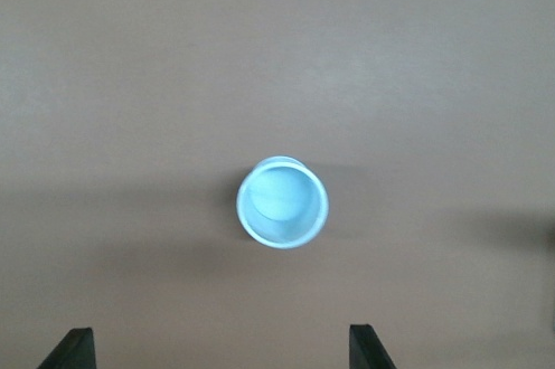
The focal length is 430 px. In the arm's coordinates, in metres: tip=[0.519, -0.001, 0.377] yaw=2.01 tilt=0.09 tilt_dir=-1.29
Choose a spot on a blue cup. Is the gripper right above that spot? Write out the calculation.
Blue cup: pixel (282, 202)
Where the gripper would land: (266, 196)
Offset right in the image: about 0.019 m
Offset up in the image: about -0.008 m
Image right, in the arm's axes = (cos(yaw), sin(yaw)) = (cos(2.01), sin(2.01)) = (-0.425, 0.905)
Image up, in the arm's axes = (-sin(yaw), cos(yaw)) = (-0.905, -0.425)
Move = offset right * image right + offset up * image up = 0.019 * (-0.425, 0.905) + (-0.008) * (-0.905, -0.425) = (-0.001, 0.021) m
Goal = tip + move = (0.519, -0.001) + (-0.001, 0.021) = (0.518, 0.020) m
Distance to move = sqrt((-0.001)^2 + 0.021^2) = 0.021 m
Lined up (within 0.02 m)? 0.021 >= 0.02, so no
